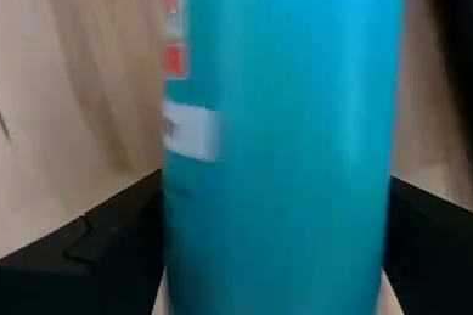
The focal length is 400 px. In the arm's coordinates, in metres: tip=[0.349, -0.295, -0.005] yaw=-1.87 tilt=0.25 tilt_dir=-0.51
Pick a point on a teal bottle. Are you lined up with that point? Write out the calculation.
Teal bottle: pixel (285, 105)
Where the gripper would land: (274, 184)
Offset right in the picture ≈ -0.005 m (measured in the arm's xy plane; from this camera angle, the point appears right of the landing spot)
Offset up in the picture ≈ 0.025 m
Picture right, in the arm's axes = (cos(yaw), sin(yaw)) = (cos(-1.87), sin(-1.87)) = (-0.295, -0.956)
Picture up, in the arm's axes = (-sin(yaw), cos(yaw)) = (0.956, -0.295)
Move = offset right × picture right + offset up × picture up = -0.005 × (-0.295, -0.956) + 0.025 × (0.956, -0.295) = (0.025, -0.003) m
Goal = tip + move = (0.349, -0.295) + (0.025, -0.003) = (0.374, -0.298) m
Distance to move = √(0.025² + (-0.003)²) = 0.025 m
Lined up (within 0.02 m)? 0.025 ≥ 0.02, so no
